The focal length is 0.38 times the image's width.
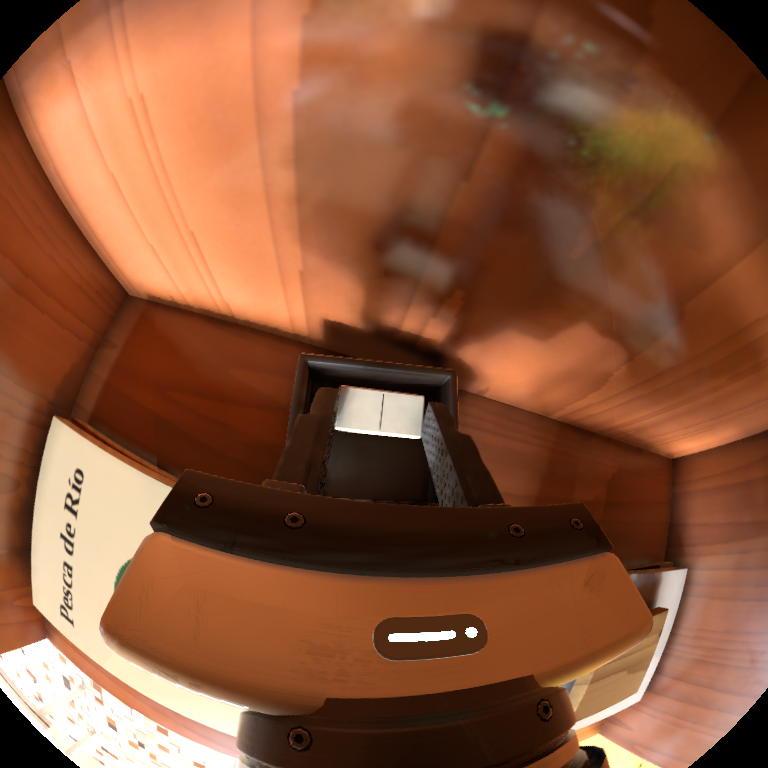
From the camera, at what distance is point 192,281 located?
179 mm

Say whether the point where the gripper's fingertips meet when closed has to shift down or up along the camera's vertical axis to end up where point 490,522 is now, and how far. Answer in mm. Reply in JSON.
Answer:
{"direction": "down", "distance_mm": 18}

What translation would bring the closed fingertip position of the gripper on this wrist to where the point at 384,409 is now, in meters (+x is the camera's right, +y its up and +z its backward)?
(0.002, 0.001, -0.001)

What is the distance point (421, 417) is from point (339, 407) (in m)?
0.043

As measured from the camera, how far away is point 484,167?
2.94 inches

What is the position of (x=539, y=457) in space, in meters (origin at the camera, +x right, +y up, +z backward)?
(0.135, -0.064, -0.226)

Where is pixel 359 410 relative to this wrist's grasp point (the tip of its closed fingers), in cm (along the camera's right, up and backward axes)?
(-1.1, 0.1, 0.1)

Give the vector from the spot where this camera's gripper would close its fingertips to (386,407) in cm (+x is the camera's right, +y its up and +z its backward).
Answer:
(0.3, 0.2, -0.2)

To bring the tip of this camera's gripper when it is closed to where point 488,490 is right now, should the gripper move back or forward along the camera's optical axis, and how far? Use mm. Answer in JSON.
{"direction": "back", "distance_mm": 61}

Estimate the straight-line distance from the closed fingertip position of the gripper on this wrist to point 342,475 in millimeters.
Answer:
69

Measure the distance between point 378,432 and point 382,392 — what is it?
2.1 centimetres

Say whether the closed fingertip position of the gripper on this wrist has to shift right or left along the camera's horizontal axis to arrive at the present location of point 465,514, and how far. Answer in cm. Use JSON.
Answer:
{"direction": "right", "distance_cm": 2.1}

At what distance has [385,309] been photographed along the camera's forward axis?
16.5cm

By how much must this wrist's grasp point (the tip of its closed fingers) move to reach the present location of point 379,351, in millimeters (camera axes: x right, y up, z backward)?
(-2, 38, -62)

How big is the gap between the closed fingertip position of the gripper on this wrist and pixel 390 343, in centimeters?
6.4

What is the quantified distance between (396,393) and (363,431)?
27 millimetres

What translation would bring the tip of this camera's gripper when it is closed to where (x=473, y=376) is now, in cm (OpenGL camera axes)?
(6.8, 2.0, -6.0)

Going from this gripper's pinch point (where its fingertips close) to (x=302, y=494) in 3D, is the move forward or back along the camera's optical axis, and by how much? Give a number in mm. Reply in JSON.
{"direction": "back", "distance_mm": 91}

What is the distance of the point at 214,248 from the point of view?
142mm

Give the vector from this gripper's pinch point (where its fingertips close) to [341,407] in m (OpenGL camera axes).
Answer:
(-0.020, 0.002, 0.002)
